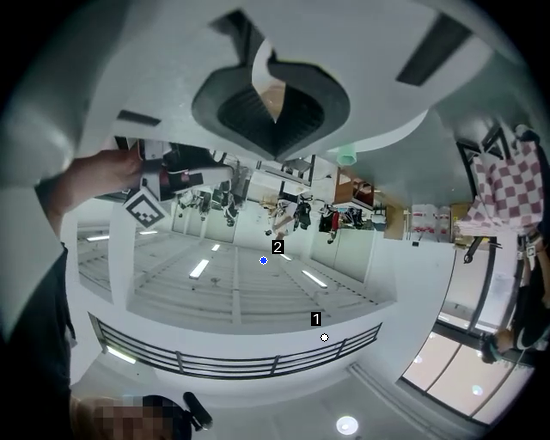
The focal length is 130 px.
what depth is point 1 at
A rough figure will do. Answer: ~1.6 m
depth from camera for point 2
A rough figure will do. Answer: ~4.9 m
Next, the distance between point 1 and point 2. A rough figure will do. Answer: ~3.5 m
